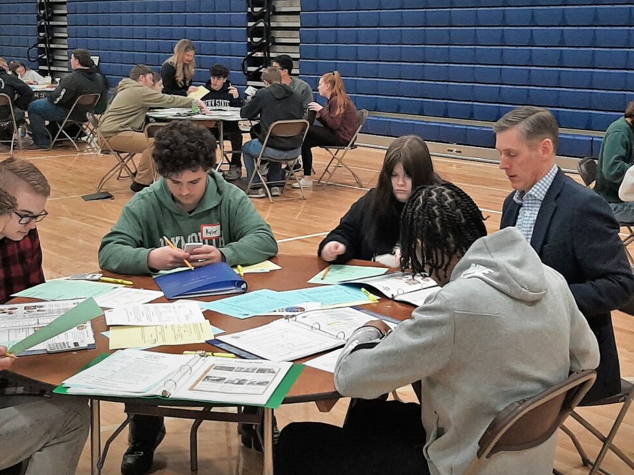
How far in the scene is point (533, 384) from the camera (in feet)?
6.50

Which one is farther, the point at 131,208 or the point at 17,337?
the point at 131,208

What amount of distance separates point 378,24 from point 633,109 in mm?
7160

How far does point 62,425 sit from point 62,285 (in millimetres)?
774

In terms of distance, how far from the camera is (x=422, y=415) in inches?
85.1

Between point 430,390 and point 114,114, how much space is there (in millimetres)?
7457

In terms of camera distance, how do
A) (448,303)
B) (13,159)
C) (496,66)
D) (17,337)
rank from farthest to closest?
(496,66), (13,159), (17,337), (448,303)

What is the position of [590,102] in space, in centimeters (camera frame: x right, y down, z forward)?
(285, -141, 983)

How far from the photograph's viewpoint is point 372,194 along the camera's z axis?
352 centimetres

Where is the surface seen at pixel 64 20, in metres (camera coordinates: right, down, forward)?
(-4.82, -4.16, 18.44)

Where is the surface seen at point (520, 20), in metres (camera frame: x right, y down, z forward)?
(2.25, -2.40, 10.47)

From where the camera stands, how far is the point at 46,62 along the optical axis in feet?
61.8

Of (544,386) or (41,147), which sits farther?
(41,147)

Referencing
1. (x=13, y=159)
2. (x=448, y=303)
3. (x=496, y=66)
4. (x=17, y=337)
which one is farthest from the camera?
(x=496, y=66)

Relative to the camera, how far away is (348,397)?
6.74 feet

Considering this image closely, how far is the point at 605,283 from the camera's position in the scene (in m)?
2.60

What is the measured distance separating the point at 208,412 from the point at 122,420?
5.04 feet

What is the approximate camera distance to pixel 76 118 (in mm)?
11773

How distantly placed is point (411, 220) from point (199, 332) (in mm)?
685

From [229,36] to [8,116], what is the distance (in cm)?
397

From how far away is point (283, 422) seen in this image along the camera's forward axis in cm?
367

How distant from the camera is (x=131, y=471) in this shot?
3.22 metres
